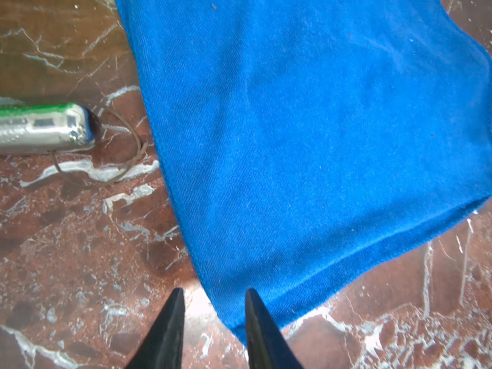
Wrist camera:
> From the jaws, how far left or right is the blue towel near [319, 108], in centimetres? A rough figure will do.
The left/right displacement of the blue towel near [319, 108] relative to the tool tip is 8 centimetres right.
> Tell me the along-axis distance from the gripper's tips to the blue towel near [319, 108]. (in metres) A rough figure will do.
Counting only the direction the gripper points, the blue towel near [319, 108] is ahead of the jaw tips by 0.11 metres.
